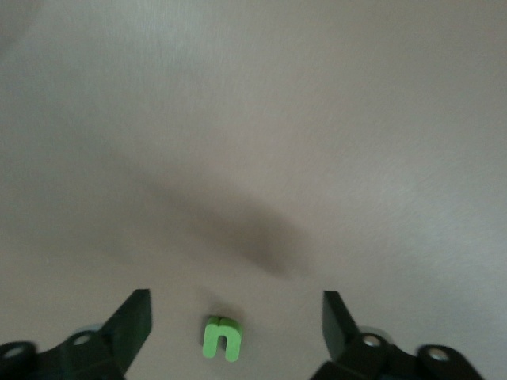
Input: Should the arm shift up or down, in the image from its camera, to be aimed at the light green arch-shaped letter?
Output: Down.
Input: Which direction and how far sideways to align the fingertips with the light green arch-shaped letter? Give it in centimetres.
Output: 0.8 centimeters left.
